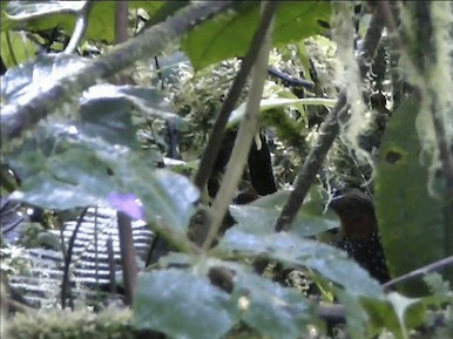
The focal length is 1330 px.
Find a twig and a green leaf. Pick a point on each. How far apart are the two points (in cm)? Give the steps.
Twig: pixel (325, 135), depth ≈ 116.7 cm
Green leaf: pixel (410, 199), depth ≈ 115.9 cm
Difference in the image plane ≈ 9.4 cm
Depth difference = 116.7 - 115.9 = 0.8 cm
Distance = √(difference in the image plane² + depth difference²) = √(9.4² + 0.8²) = 9.4 cm
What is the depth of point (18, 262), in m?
1.287
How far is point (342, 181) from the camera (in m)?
1.643
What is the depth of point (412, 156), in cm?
115.1
